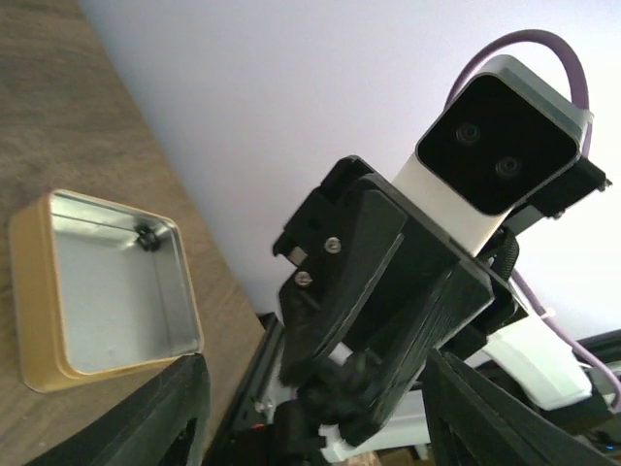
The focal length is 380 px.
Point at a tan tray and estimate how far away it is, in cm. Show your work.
Location: (107, 308)
Opposite edges: (15, 299), (185, 262)
Span in pixels = sqrt((185 - 15)^2 + (299 - 262)^2) = 174 px
Physical span ≈ 19.5 cm
Distance = focal length * physical span / span in pixels = 380 * 19.5 / 174 = 42.6 cm
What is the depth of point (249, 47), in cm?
63.4
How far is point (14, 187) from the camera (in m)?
0.387
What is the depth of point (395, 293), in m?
0.166
